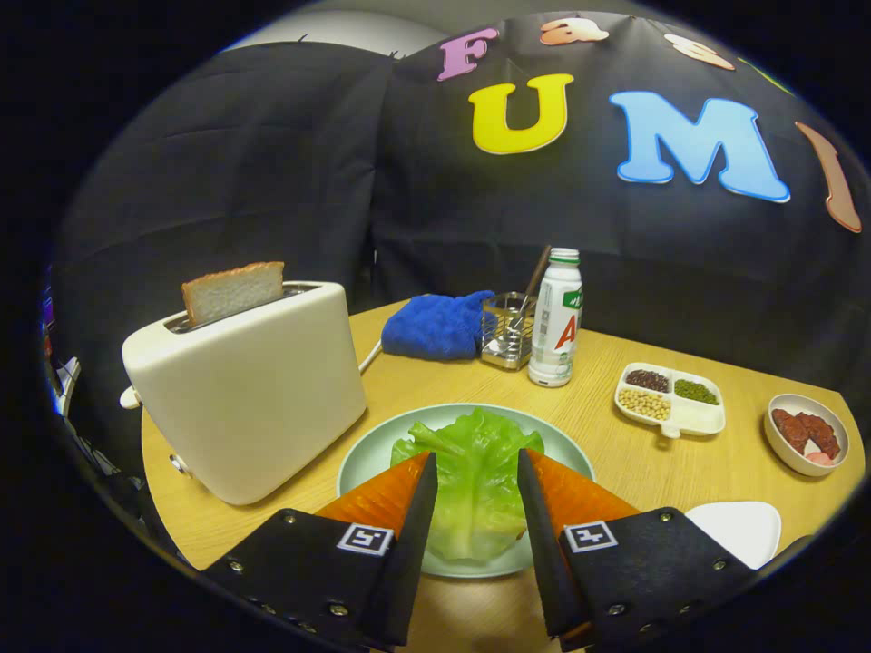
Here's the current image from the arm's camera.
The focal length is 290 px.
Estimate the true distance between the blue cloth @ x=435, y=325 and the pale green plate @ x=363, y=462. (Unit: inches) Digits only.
11.3
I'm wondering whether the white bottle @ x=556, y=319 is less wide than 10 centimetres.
Yes
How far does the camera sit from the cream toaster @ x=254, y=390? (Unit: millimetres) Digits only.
158
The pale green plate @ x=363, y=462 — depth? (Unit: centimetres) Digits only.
20.6
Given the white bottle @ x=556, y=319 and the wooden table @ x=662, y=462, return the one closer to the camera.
wooden table
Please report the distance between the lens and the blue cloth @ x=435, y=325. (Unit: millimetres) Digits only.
458
